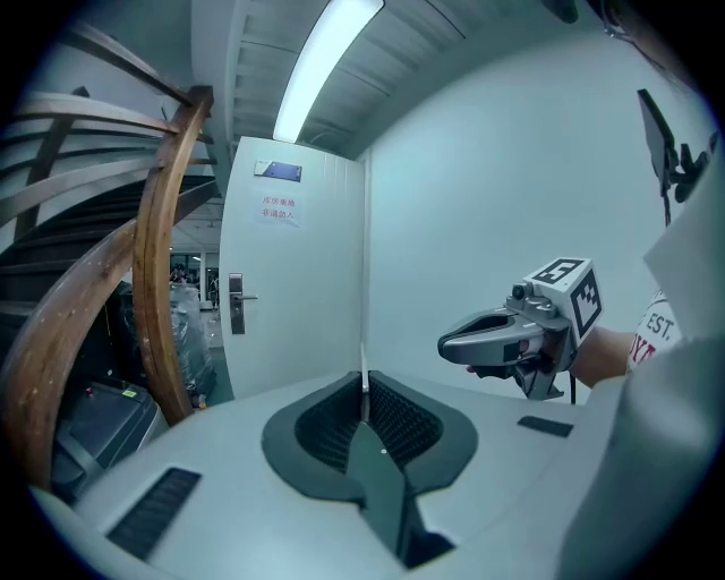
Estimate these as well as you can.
If I'm looking through this camera, how far away is the point at 249,193? Measure in mm. Digits only. Answer: 809
Depth-wise, the point at 385,352 or the point at 224,315: which comes first? Answer: point at 224,315
I want to know how far the point at 385,352 is from the point at 249,193. Measure in mm. Digits only. Answer: 1277
What distance separates the point at 443,284 from the camera? Measure in mm. Digits only. Answer: 733
which of the point at 445,173 and the point at 287,291 does the camera see from farther away Answer: point at 287,291
In three-dimensional space, how far apart are the point at 443,284 and the point at 445,173? Measure in mm. Digits only. Answer: 534
How far away does the point at 493,211 sit from the point where this was shot? Measure in mm. Digits only. Answer: 536
